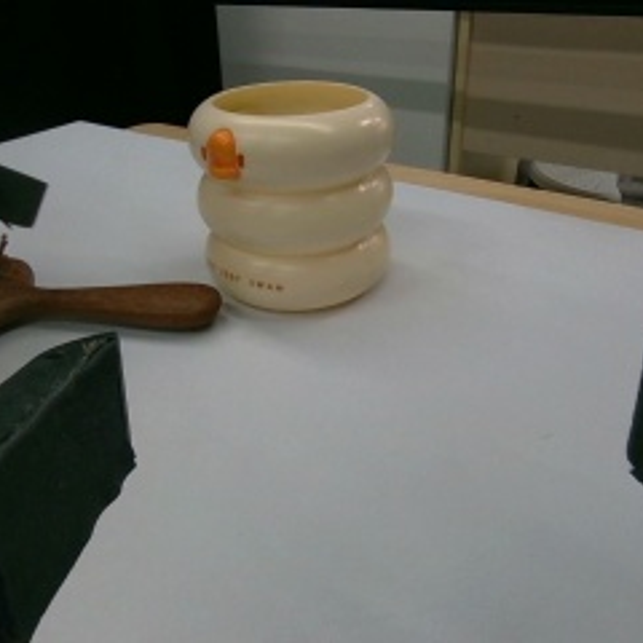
Operator: Checking: how far is the handle at (178, 304) from my camera right now?
Options: 11.2 in | 5.6 in | 22.6 in
Robot: 11.2 in
Operator: What's the minimum gripper opening that fits around the cup at (288, 137)?
Options: 2.1 in | 3.9 in
Robot: 3.9 in
